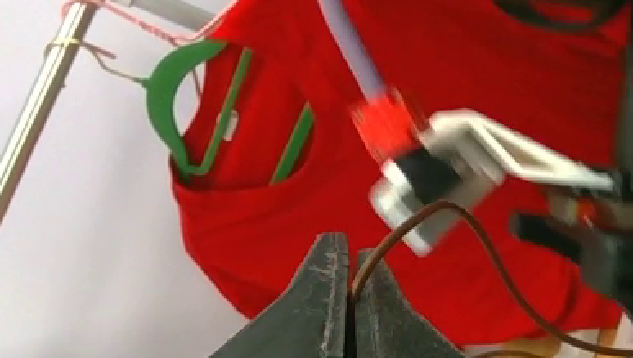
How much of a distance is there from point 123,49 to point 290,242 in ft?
0.755

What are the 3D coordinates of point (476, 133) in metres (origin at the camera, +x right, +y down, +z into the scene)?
(0.051, -0.014, 0.221)

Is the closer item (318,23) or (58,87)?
(318,23)

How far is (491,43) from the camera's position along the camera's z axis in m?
0.552

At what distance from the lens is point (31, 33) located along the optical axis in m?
0.696

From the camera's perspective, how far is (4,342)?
680 millimetres

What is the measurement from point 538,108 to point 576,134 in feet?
0.195

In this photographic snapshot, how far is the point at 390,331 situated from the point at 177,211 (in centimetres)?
65.0

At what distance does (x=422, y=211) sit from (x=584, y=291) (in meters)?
0.479

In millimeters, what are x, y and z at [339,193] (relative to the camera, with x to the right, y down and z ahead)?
(22, 13, 636)

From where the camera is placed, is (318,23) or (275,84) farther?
(275,84)

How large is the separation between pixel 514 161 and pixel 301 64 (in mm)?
346

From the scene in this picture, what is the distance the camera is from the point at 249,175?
631 mm

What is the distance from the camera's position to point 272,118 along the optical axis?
59.2 centimetres

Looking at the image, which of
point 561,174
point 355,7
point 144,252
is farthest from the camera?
point 144,252

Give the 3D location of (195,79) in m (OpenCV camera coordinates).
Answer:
(-0.098, -0.082, 0.583)

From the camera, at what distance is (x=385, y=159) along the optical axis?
223 millimetres

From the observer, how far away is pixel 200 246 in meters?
0.685

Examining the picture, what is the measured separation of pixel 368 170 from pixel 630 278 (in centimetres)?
43.8

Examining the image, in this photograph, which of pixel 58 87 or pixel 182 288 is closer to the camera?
pixel 58 87

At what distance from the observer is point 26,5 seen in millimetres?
696

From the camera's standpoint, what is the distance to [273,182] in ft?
2.080

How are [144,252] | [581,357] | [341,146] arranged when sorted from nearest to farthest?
1. [341,146]
2. [581,357]
3. [144,252]
